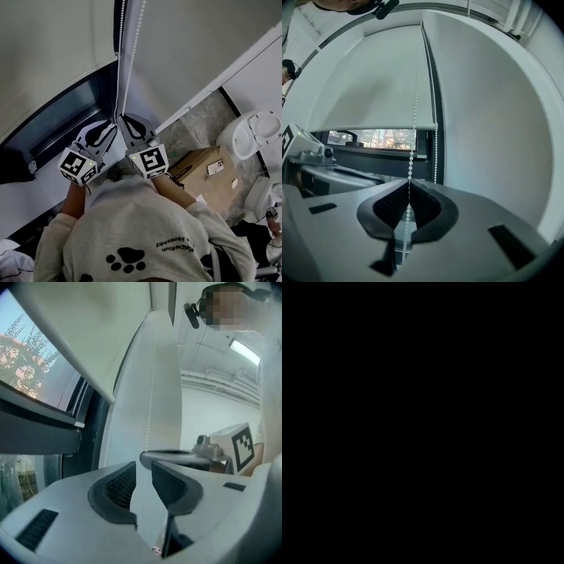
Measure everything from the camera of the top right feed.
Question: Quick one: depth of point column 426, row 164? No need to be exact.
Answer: 11 inches

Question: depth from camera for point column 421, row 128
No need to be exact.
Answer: 9 inches

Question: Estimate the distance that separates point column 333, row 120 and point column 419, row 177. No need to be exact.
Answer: 16 inches

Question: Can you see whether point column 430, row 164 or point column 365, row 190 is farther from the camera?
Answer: Point column 430, row 164

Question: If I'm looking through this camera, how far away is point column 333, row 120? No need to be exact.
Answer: 9 inches

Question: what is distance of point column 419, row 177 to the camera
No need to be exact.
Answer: 11 inches

